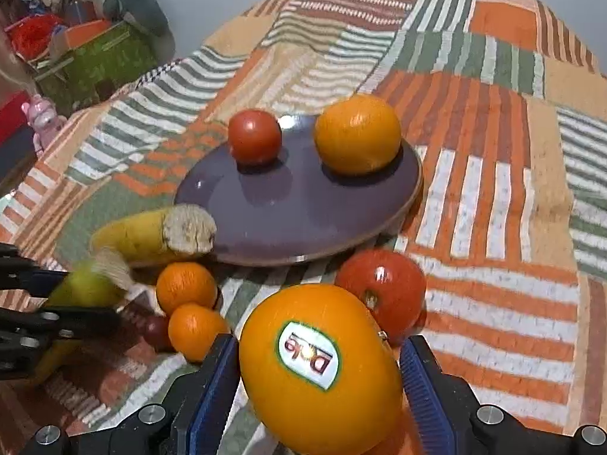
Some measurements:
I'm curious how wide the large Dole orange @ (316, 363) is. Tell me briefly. The large Dole orange @ (316, 363): about 44 mm.
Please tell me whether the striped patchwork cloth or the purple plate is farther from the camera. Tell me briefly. The purple plate is further away.
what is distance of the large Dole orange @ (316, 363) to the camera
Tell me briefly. About 95 mm from the camera.
